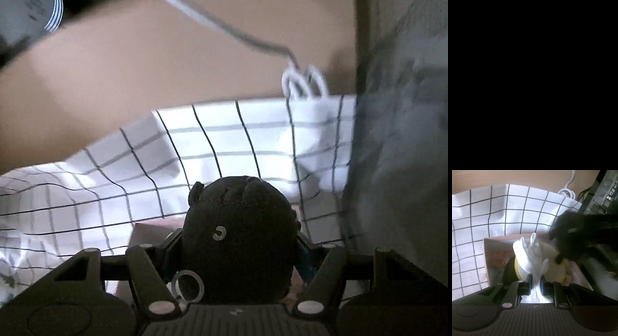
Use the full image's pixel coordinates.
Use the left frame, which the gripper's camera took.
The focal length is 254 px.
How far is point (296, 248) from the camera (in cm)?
10.9
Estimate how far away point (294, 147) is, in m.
0.242
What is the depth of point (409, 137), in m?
0.151
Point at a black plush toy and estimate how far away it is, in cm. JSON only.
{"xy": [238, 244], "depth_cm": 10.3}
